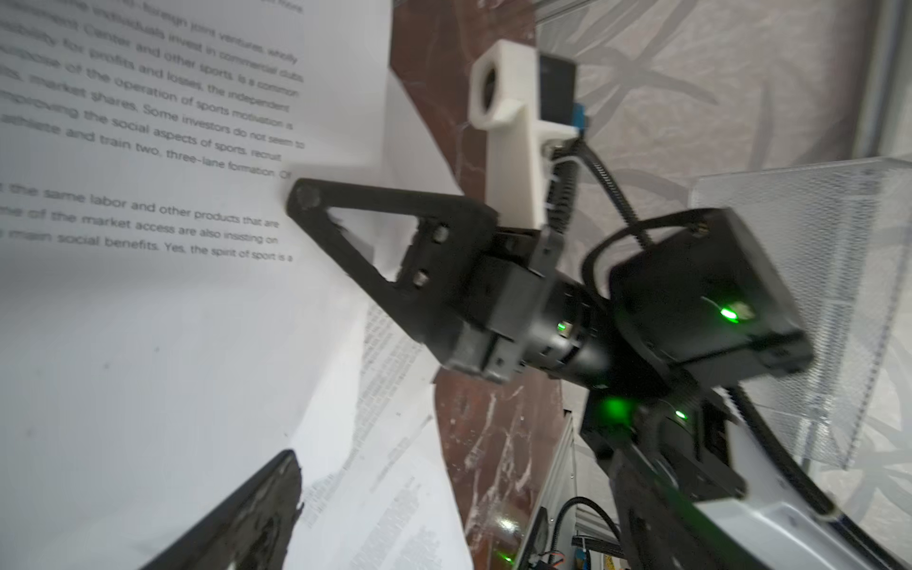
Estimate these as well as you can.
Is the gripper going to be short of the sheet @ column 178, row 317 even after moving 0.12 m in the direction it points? No.
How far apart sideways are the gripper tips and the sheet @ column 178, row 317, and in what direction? Left 11 cm.
